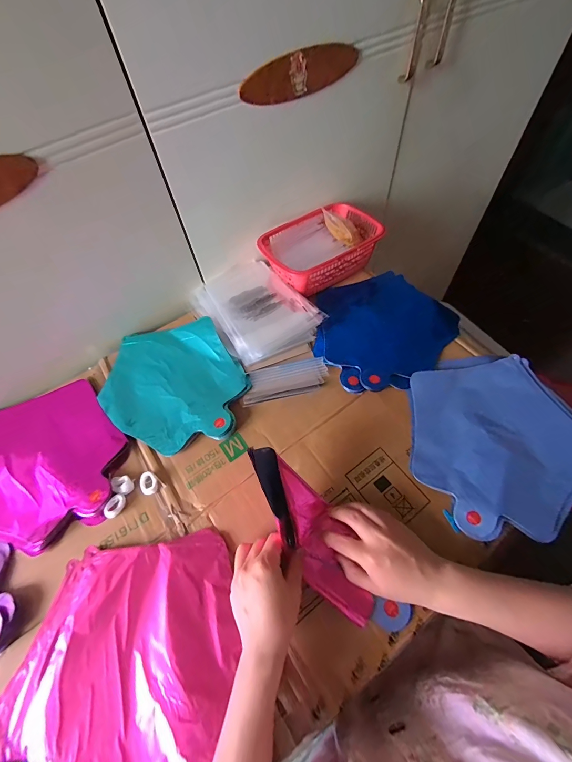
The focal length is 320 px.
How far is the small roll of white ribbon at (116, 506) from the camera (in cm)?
42.0
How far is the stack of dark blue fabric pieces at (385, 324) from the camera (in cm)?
54.5
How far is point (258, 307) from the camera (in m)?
0.557
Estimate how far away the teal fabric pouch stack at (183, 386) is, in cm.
50.6
